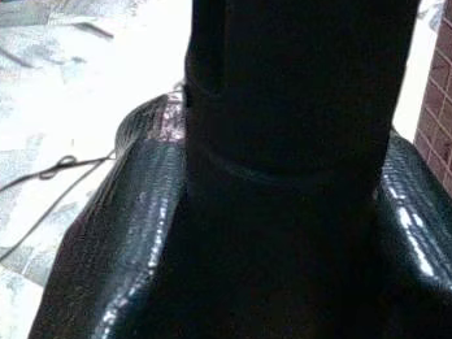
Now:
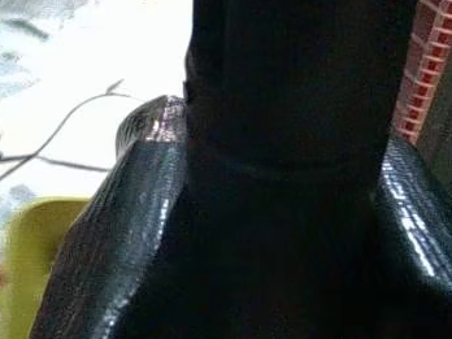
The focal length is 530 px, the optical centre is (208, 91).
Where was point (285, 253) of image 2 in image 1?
on the gripper
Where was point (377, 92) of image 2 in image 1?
on the gripper
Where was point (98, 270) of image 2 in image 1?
on the gripper
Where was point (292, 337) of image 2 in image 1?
on the gripper
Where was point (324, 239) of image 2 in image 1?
on the gripper
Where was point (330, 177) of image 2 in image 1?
on the gripper
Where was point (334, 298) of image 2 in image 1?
on the gripper
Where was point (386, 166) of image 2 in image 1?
on the gripper
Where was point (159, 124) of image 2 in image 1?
on the gripper
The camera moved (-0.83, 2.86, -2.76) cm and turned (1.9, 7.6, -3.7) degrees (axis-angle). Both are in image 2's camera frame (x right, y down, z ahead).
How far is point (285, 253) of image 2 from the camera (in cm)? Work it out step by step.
Match in image 1: it moves with the camera, so can't triangulate
Depth ≈ 6.2 cm
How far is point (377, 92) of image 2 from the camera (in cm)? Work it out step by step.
Match in image 1: it moves with the camera, so can't triangulate
Depth ≈ 5.7 cm
